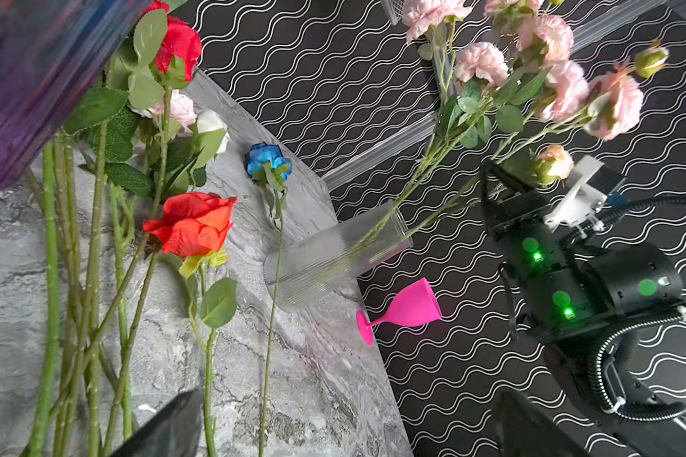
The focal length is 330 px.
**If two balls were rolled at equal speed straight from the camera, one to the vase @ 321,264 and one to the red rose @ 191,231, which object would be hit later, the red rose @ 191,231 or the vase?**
the vase

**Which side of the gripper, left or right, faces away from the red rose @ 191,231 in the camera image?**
right

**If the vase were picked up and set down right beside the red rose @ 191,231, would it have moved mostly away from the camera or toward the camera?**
toward the camera

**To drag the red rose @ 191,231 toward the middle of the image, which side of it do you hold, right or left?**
right

